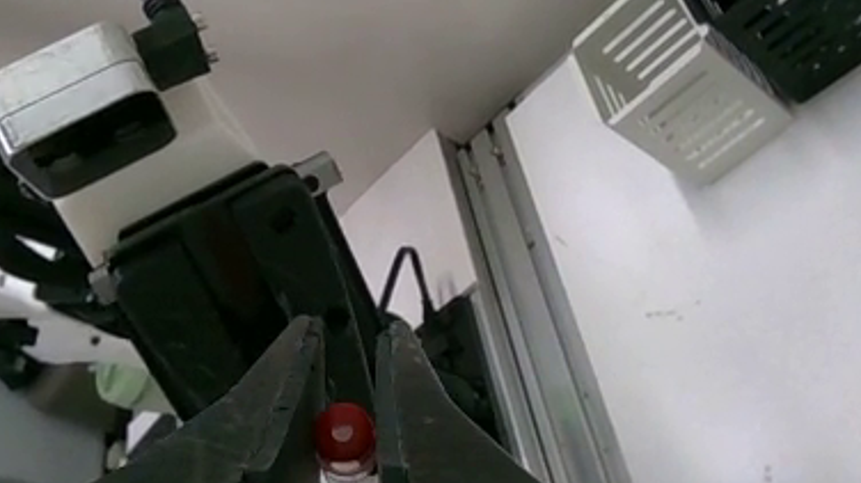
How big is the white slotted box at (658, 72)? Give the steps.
Physical span ≈ 12.8 cm
Endpoints: (604, 14), (739, 161)
Apparent span = sqrt((739 - 604)^2 + (161 - 14)^2) = 200 px
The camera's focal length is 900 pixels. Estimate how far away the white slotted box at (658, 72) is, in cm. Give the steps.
Depth = focal length * physical span / apparent span = 900 * 12.8 / 200 = 57.6 cm
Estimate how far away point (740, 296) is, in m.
0.549
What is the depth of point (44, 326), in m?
0.570
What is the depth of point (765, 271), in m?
0.541
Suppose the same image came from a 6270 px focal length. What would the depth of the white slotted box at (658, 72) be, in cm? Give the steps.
Depth = focal length * physical span / apparent span = 6270 * 12.8 / 200 = 401.3 cm
